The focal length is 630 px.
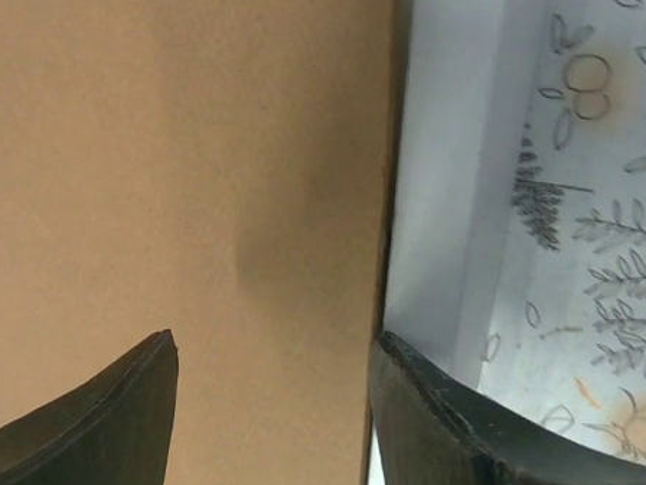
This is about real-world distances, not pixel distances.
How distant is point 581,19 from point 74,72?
0.456 feet

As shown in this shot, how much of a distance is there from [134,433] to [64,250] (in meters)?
0.137

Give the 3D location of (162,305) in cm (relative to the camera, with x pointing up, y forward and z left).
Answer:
(-2.0, 19.7, 5.2)

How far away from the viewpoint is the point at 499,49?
12.3 centimetres

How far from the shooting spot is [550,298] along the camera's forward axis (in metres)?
0.153

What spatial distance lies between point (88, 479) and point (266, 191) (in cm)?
9.2

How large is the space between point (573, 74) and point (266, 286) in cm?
8.9

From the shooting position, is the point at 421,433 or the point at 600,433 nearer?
the point at 421,433

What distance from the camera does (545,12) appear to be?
134mm

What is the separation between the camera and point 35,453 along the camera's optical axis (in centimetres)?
7.3

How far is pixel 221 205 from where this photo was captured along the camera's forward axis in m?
0.168

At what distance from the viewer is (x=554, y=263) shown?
15.0cm

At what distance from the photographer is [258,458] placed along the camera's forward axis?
0.193 m

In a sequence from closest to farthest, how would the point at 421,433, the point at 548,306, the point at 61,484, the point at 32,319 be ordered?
the point at 61,484 < the point at 421,433 < the point at 548,306 < the point at 32,319

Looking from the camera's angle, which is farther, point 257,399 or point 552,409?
point 257,399

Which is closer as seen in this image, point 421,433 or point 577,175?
point 421,433

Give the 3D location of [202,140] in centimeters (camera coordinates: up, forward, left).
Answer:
(2.7, 16.4, 3.2)

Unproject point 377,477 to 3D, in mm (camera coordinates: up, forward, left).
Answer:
(-64, 168, -14)

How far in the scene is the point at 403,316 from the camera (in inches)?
5.84

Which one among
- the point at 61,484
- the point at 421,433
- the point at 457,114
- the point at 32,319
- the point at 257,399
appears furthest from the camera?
the point at 32,319

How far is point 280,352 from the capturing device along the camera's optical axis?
0.173 metres

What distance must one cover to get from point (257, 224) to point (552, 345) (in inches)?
3.13

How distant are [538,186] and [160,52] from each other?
0.328ft
